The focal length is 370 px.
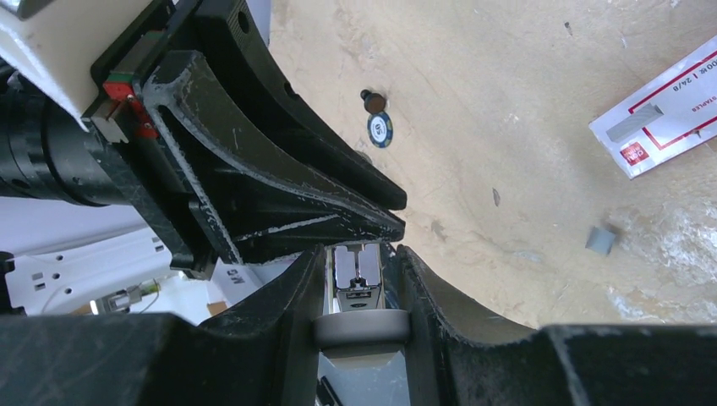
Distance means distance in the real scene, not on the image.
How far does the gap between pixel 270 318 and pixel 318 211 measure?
0.087m

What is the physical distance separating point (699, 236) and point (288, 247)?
0.702ft

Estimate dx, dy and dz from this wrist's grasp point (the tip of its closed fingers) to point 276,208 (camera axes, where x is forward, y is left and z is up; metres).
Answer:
(0.012, 0.037, 0.026)

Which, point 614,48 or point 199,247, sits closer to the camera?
point 199,247

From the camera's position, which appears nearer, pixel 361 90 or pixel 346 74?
pixel 361 90

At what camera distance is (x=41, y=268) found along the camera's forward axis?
0.349 meters

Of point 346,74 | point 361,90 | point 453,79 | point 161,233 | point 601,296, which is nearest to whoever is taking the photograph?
point 161,233

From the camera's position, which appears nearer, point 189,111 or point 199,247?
point 189,111

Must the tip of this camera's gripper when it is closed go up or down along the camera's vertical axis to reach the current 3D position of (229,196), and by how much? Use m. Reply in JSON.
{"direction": "up", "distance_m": 0.031}

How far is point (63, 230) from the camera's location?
59.0 cm

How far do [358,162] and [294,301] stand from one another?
0.309 ft

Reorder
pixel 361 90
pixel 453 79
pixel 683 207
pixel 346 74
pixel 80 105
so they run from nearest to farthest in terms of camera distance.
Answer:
pixel 80 105
pixel 683 207
pixel 453 79
pixel 361 90
pixel 346 74

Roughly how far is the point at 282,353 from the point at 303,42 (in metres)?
0.474

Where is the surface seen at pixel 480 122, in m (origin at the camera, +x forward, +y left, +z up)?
(0.285, -0.090, 0.067)

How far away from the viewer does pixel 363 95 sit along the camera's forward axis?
14.95 inches

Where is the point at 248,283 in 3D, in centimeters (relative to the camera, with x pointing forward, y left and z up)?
(85.4, 27.3, -17.6)

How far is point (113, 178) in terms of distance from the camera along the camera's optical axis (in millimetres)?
120

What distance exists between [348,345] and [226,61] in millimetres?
109

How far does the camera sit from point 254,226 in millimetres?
161

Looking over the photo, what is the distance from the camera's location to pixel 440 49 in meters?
0.298

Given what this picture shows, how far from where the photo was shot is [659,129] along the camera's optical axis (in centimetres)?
18.4

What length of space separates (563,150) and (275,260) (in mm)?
194

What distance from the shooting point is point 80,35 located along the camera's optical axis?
100 millimetres

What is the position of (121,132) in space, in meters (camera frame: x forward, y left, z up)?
(0.104, 0.070, 0.022)

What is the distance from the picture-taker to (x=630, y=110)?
192 mm

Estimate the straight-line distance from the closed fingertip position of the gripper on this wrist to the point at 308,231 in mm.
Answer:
38

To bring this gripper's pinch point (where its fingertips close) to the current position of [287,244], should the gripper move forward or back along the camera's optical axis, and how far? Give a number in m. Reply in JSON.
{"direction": "forward", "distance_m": 0.028}
